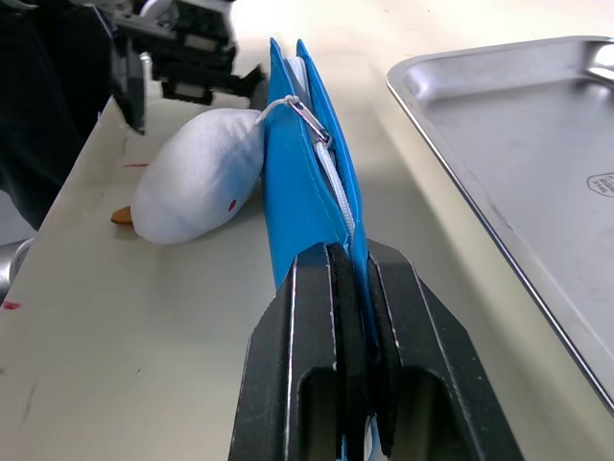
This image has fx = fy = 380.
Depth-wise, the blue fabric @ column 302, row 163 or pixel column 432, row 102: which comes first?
The blue fabric @ column 302, row 163.
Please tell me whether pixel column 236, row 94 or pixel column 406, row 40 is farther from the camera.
Pixel column 406, row 40.
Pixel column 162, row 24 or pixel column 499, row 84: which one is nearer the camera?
Pixel column 162, row 24.
